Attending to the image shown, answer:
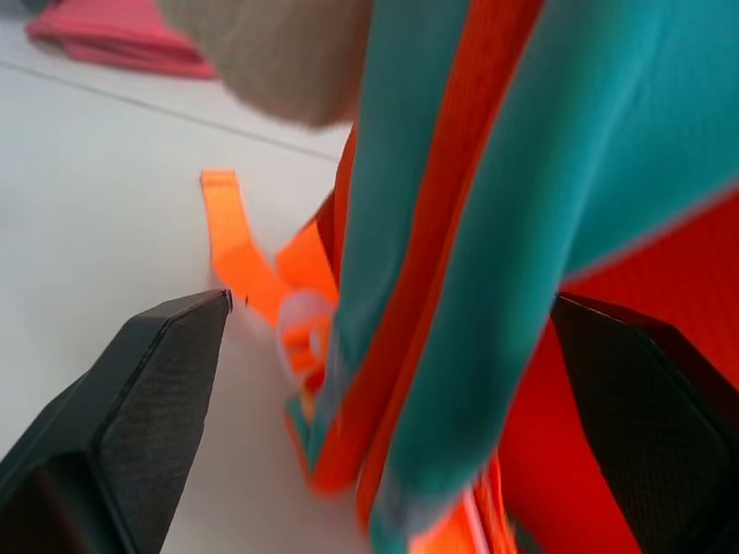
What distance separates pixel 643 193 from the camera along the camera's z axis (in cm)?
7.4

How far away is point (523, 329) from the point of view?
0.071 metres

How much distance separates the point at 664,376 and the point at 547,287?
21 mm

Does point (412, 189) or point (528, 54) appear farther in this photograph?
point (412, 189)

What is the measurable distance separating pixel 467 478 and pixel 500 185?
2.12 inches

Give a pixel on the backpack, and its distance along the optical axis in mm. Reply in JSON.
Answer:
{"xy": [485, 231], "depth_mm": 68}

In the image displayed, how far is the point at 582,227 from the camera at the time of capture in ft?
0.253

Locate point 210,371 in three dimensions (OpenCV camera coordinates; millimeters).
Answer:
(-31, 19, 92)

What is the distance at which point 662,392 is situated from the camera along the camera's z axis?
0.216ft

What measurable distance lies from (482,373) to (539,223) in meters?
0.025

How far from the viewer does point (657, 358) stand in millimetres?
67

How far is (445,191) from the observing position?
0.275 ft

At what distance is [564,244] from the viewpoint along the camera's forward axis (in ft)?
0.221

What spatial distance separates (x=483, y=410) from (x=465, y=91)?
52 mm

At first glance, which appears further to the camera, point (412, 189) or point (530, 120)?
point (412, 189)

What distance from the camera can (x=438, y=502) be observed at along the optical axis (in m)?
0.085

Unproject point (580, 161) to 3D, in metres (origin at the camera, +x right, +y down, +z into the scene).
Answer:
(0.030, -0.016, 0.063)
